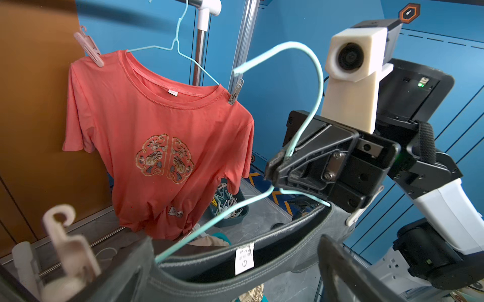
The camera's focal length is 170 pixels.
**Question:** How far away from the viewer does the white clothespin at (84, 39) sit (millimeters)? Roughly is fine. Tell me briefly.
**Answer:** Estimated at 314 mm.

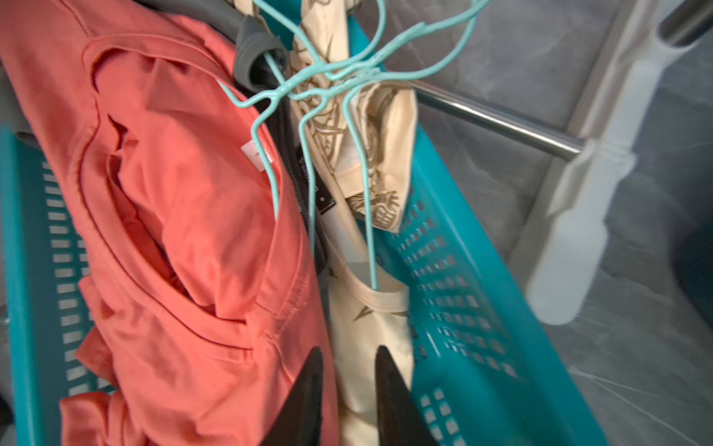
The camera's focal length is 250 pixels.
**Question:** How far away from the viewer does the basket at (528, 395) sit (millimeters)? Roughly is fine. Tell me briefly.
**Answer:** Estimated at 115 mm.

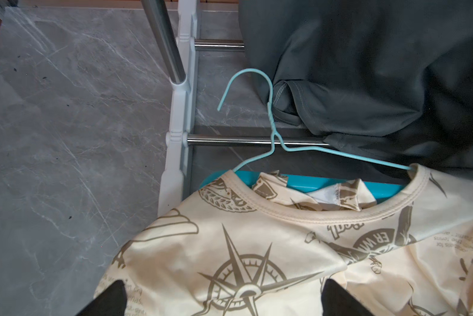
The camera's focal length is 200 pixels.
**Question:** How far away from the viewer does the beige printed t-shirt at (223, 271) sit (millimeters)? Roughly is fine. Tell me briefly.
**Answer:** Estimated at 179 mm.

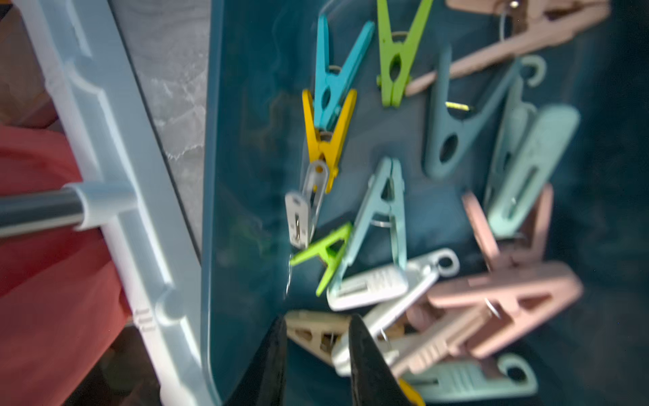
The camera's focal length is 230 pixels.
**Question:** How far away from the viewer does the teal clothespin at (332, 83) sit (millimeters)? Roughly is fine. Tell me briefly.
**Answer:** Estimated at 124 mm.

